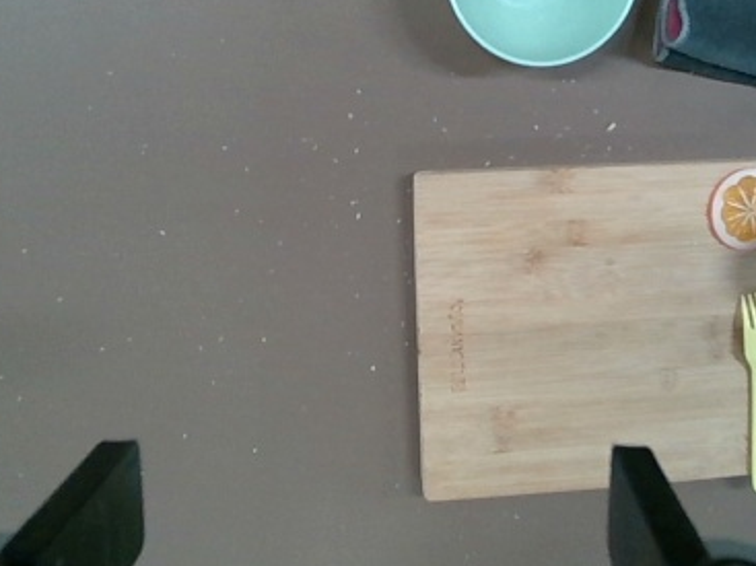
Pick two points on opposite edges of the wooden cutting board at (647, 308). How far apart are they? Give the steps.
Physical size ≈ 21.0 cm
Edge pixels: (642, 166), (653, 450)
Size in pixels = √((653 - 642)² + (450 - 166)²) = 284 px
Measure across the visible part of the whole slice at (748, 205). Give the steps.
Physical size ≈ 5.7 cm
Edge pixels: (748, 169), (748, 250)
Size in pixels = 250 - 169 = 81 px
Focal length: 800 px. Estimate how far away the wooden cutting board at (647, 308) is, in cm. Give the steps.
Depth = focal length × physical size / size in pixels = 800 × 21.0 / 284 = 59.2 cm
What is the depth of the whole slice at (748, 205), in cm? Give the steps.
Depth = focal length × physical size / size in pixels = 800 × 5.7 / 81 = 56.3 cm
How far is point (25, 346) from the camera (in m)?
0.540
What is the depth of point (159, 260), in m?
0.539
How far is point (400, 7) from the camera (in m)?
0.528
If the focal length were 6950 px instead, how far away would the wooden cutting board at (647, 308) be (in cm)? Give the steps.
Depth = focal length × physical size / size in pixels = 6950 × 21.0 / 284 = 513.9 cm
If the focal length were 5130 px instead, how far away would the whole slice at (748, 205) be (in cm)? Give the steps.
Depth = focal length × physical size / size in pixels = 5130 × 5.7 / 81 = 361.0 cm
